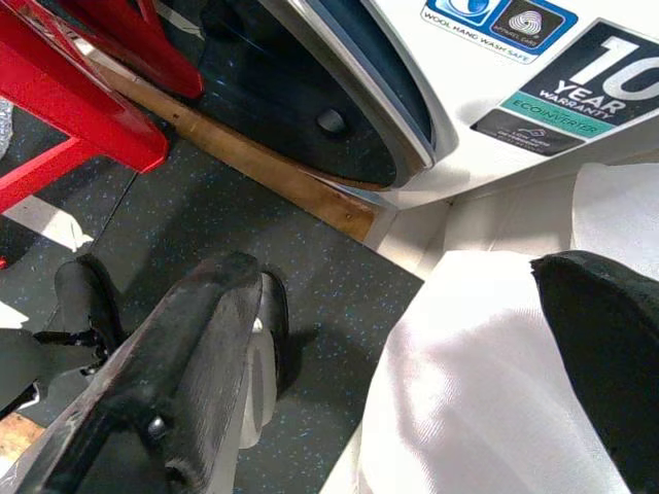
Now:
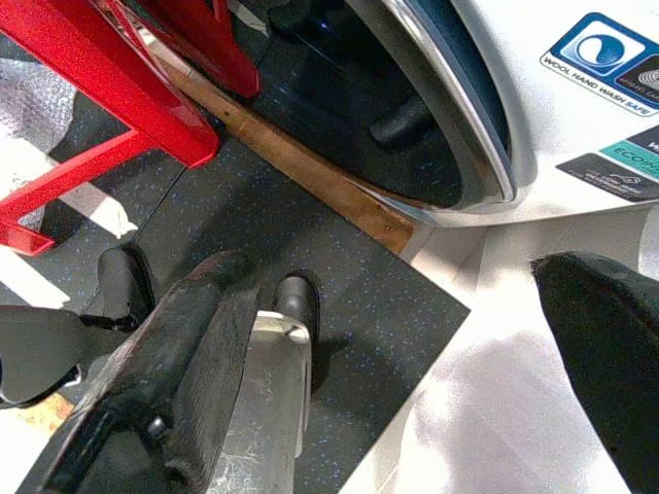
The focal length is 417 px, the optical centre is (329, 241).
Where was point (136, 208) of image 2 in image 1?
[89, 219]
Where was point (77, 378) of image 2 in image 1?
[35, 397]
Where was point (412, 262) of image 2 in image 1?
[377, 248]
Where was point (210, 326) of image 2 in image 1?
on the gripper
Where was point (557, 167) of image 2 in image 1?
[472, 128]
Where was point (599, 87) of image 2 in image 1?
[480, 38]
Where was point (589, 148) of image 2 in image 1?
[492, 104]
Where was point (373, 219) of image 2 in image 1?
[333, 209]
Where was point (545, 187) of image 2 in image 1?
[467, 152]
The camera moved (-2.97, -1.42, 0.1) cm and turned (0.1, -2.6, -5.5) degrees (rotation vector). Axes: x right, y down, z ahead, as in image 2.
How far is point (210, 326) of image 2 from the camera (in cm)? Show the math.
Match in image 1: it moves with the camera, so can't triangulate
Depth ~ 6.5 cm
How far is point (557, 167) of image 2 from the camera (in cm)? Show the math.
Match in image 1: (472, 128)
Lens distortion: small
Without the rotation = (472, 128) rotated by (-0.1, 2.6, 5.5) degrees = (504, 142)
Parallax in x = 504 - 557 = -53 px
Pixels from centre = 504 - 329 = 175 px
Depth = (focal length * move right - pixels from centre * move ahead) / parallax = (417 * (-2.97) - 175 * 0.1) / (-53) = (-1238.49 - 17.5) / (-53) = -1255.99 / (-53) = 23.7 cm
